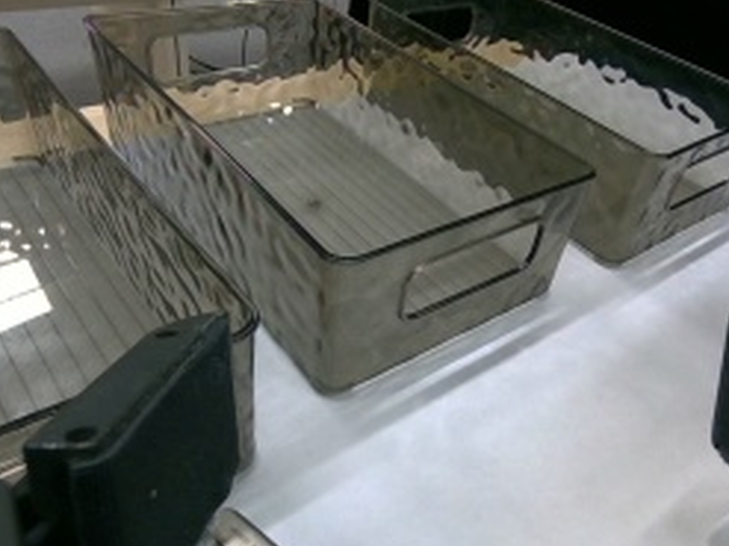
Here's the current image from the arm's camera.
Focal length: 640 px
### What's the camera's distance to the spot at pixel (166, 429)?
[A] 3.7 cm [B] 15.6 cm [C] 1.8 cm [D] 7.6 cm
D

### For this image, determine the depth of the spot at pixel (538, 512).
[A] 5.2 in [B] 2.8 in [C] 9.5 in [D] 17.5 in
C

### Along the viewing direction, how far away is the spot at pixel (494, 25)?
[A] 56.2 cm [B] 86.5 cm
A

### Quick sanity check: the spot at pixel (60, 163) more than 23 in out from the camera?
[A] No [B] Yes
A

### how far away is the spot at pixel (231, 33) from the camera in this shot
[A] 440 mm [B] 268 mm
A

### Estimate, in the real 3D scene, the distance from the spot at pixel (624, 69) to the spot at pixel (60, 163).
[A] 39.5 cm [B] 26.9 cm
A

